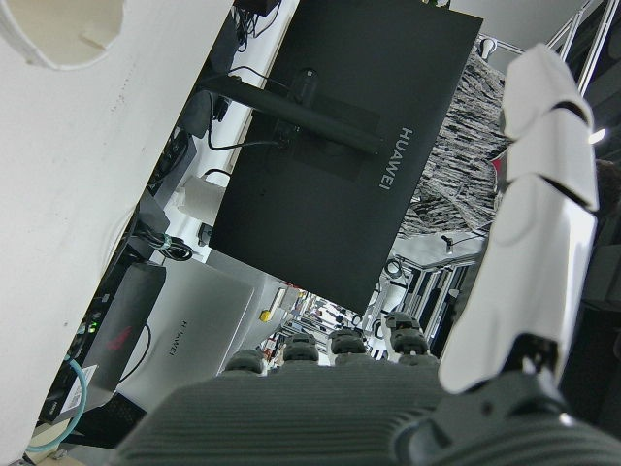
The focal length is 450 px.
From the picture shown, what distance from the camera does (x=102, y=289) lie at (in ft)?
2.17

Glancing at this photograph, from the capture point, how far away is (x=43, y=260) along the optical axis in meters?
0.45

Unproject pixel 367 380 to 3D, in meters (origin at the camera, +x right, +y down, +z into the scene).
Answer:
(0.014, 0.036, 0.114)

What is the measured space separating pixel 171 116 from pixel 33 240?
0.23 m

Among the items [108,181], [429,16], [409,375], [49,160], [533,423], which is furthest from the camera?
[429,16]

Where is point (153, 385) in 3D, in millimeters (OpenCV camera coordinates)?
(-327, 310, 932)

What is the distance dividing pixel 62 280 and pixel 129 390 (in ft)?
1.79

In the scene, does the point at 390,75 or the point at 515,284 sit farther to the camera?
the point at 390,75

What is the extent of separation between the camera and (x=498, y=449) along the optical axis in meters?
0.08

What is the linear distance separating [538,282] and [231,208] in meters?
0.77

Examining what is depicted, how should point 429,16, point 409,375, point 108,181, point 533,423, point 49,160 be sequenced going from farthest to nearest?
point 429,16 → point 108,181 → point 49,160 → point 409,375 → point 533,423

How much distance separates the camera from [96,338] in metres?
0.69

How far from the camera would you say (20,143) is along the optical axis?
1.184ft

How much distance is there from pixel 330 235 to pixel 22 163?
0.49 m

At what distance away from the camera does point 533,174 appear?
0.10 metres

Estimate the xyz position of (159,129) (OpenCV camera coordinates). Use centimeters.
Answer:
(-18.8, -13.2, 55.7)

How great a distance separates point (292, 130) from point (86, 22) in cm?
57.2

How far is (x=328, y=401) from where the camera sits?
10.5 cm

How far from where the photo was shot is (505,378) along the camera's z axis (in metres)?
0.08

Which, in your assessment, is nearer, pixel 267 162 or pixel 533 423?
pixel 533 423

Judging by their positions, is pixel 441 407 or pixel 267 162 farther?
pixel 267 162

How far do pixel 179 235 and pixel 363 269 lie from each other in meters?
0.46

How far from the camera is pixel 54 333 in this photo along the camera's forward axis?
0.52 meters
